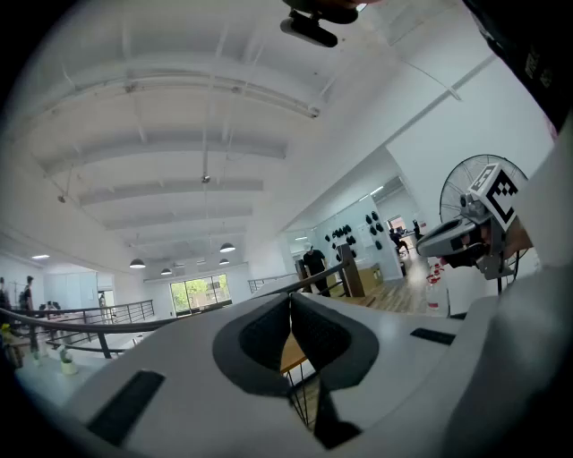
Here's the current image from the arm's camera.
The picture puts the spot at 351,260 at a depth of 1.91 meters.
Between the spot at 356,202 and the spot at 349,162, the more distant from the lens is the spot at 356,202.
The spot at 338,154 appears at a camera distance of 1.75 meters.
From the viewpoint of this photo, the spot at 324,109 is 1.77 meters away.
The distance between the lens and the spot at 274,199 is 3.50 meters.
The distance from the camera to the spot at 337,137 comes out to 1.72 meters.
